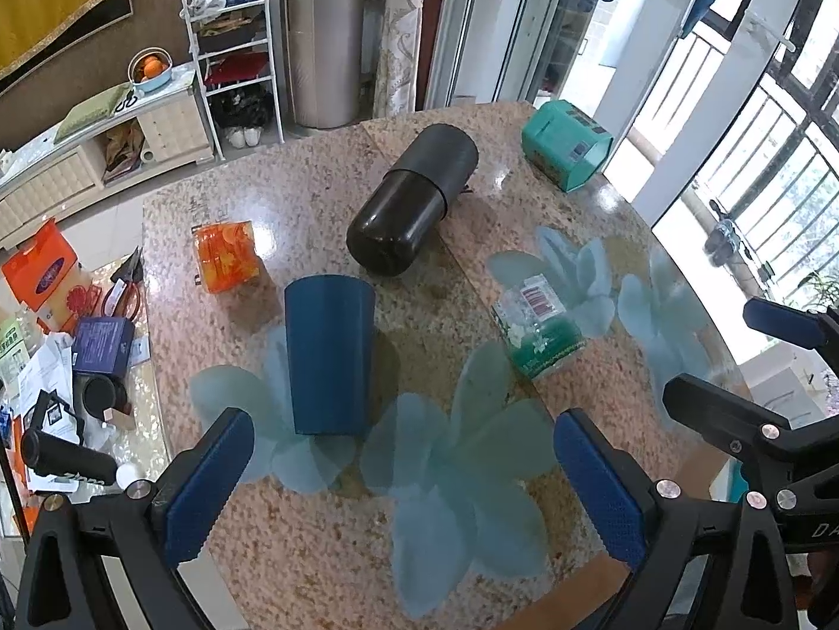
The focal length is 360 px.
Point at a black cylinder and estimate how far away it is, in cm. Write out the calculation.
Position in the image: (411, 210)
Edges: (383, 176), (441, 220)
Size in the image = √((441 - 383)² + (220 - 176)²) = 73 px
Actual size ≈ 7.0 cm
Depth = focal length · actual size / size in the image = 360 · 7.0 / 73 = 34.5 cm
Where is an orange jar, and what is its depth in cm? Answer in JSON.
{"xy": [224, 258], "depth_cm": 28.8}
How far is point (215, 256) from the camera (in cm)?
28.3
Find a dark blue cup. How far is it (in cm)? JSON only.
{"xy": [328, 355], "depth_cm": 25.4}
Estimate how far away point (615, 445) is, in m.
0.301
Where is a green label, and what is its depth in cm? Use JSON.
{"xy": [535, 328], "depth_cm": 28.6}
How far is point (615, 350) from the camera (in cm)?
35.1
